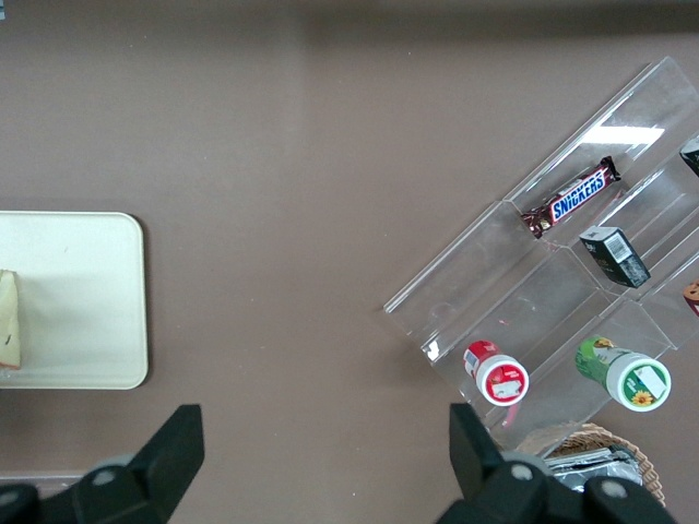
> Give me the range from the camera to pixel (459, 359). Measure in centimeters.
It's roughly 60.9 centimeters from the lens.
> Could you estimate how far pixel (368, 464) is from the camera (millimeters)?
I'd estimate 644 millimeters.
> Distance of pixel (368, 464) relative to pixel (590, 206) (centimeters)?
~48.2 centimeters
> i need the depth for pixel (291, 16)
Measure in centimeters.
58.2 centimeters, roughly.
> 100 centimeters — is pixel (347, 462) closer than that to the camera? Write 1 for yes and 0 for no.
1
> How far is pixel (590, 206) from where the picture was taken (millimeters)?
Roughly 588 millimeters.
